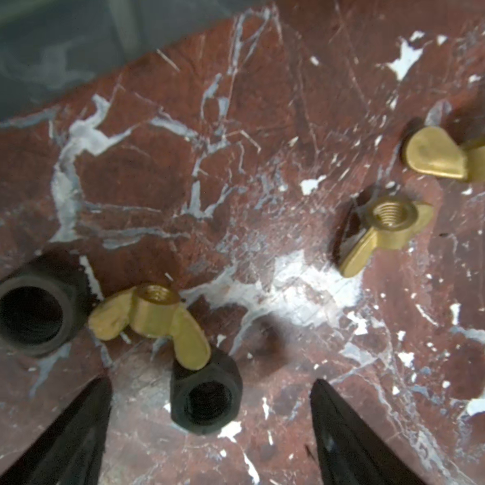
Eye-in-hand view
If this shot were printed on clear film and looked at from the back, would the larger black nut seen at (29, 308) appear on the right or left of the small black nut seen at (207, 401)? right
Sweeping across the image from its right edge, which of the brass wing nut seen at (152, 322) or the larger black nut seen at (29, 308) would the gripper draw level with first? the brass wing nut
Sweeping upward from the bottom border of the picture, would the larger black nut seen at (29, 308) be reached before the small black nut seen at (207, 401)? no
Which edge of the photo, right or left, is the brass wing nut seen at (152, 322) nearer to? left
